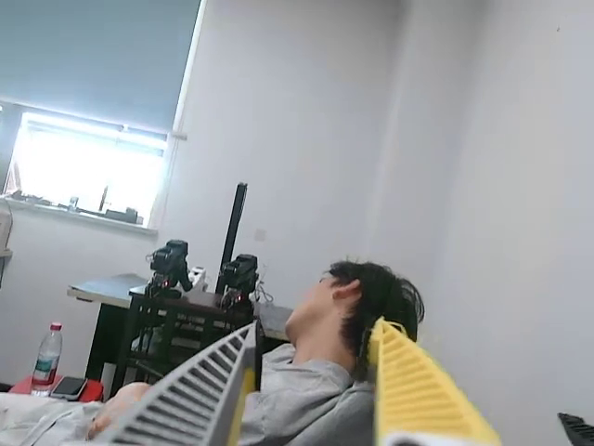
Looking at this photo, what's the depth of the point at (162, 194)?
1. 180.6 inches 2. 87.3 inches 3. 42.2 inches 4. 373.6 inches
2.
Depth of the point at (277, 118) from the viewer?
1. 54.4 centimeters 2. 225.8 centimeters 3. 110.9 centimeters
2.
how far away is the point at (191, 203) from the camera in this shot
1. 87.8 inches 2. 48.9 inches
1.
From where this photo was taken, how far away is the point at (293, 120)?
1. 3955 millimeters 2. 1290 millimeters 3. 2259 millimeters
3.
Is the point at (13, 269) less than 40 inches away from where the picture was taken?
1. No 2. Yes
1.
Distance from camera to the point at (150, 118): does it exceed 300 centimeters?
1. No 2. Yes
1.
